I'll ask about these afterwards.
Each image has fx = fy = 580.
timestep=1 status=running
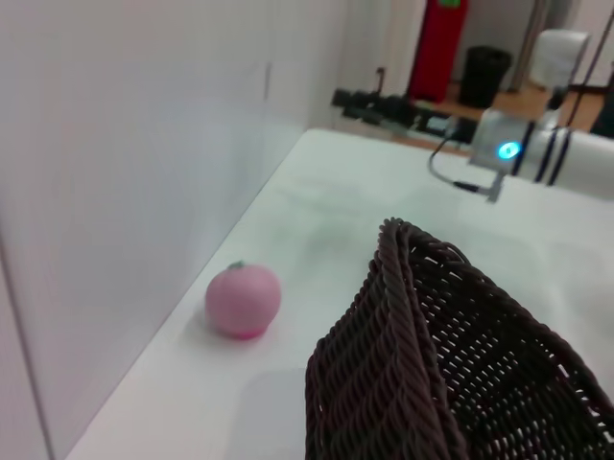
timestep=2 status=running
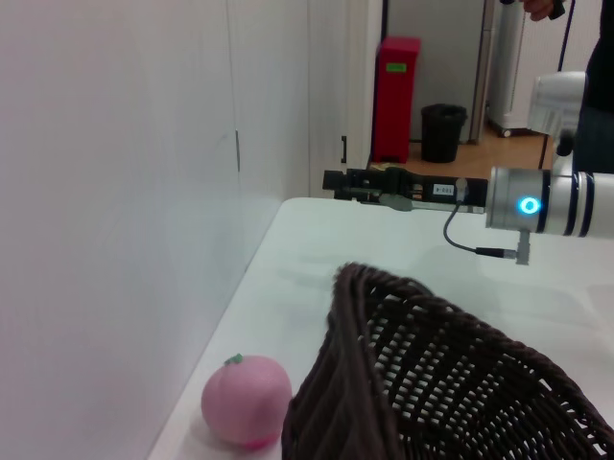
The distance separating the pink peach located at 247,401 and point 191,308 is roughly 11.0 centimeters.
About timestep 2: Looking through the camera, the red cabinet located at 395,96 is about 215.1 centimeters away.
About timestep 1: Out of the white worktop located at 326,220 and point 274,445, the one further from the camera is the white worktop located at 326,220.
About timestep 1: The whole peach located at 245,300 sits 47.3 centimeters from the camera.
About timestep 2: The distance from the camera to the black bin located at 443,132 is 220.9 centimeters.
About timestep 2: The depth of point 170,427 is 43.9 centimeters.
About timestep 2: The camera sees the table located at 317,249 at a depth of 69.0 centimeters.
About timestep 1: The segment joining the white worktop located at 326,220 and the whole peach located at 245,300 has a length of 20.8 centimeters.
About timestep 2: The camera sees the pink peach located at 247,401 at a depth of 39.2 centimeters.
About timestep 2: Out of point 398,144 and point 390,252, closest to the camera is point 390,252.
